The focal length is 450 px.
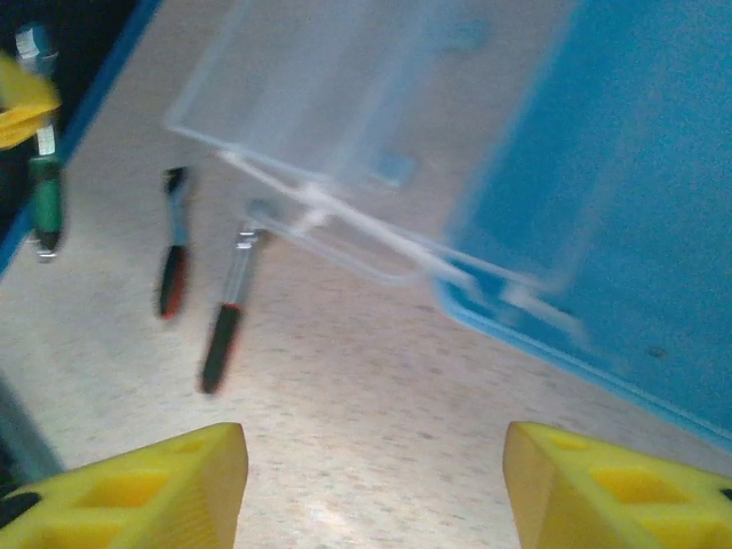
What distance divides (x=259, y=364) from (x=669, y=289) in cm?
25.5

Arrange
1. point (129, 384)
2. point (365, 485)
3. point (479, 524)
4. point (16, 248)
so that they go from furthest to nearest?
point (16, 248), point (129, 384), point (365, 485), point (479, 524)

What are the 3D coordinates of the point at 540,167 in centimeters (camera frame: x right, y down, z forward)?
(9.7, -6.3, 25.1)

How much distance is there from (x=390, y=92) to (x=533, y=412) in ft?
0.822

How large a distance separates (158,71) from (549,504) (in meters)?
0.597

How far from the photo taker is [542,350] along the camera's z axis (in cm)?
17.2

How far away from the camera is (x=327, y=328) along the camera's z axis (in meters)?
0.305

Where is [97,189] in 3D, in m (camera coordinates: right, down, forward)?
(-0.305, -0.102, 0.501)

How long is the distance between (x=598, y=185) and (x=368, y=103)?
185 mm

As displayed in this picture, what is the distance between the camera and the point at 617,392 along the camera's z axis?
15.7cm

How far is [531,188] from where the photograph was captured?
249 mm

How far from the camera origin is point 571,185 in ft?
0.836

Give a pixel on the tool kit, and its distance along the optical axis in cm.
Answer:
(641, 172), 24.0 cm

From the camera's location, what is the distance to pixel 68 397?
1.348 feet

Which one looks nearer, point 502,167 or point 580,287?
point 502,167

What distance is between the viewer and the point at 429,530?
237mm

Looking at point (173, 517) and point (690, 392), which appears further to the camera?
point (690, 392)

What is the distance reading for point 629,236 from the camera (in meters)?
0.233
